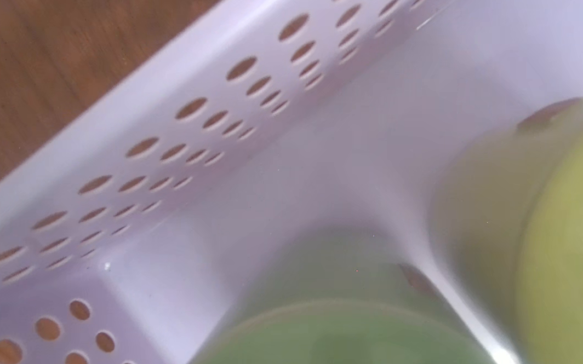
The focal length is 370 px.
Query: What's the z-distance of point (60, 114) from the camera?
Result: About 6.9 inches.
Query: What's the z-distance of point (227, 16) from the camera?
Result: About 3.3 inches.
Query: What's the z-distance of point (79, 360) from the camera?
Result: About 5.7 inches.
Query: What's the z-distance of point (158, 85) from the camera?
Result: About 3.4 inches.
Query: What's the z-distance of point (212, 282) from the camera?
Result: About 6.6 inches.
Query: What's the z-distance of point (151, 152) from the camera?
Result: About 4.1 inches.
